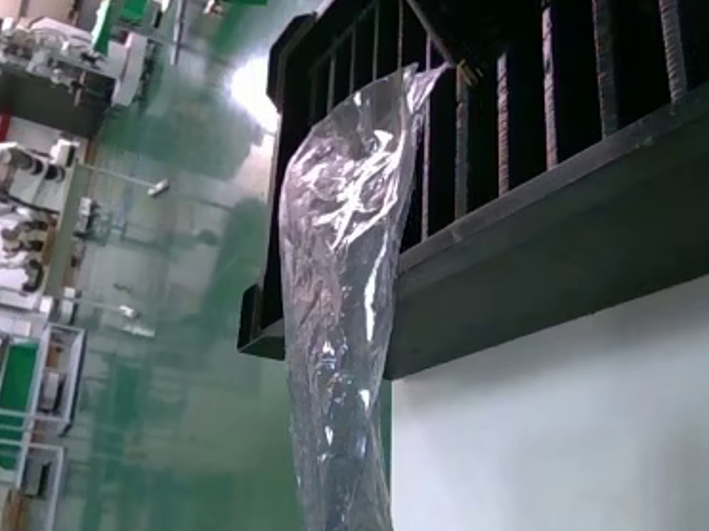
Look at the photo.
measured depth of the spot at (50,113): 307.4 inches
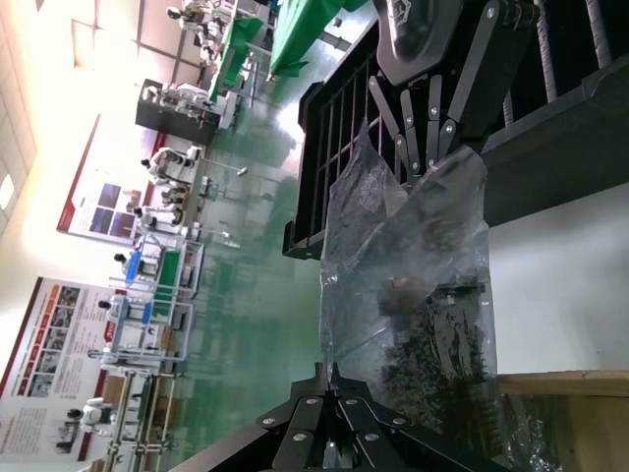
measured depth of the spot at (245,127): 239.3 inches
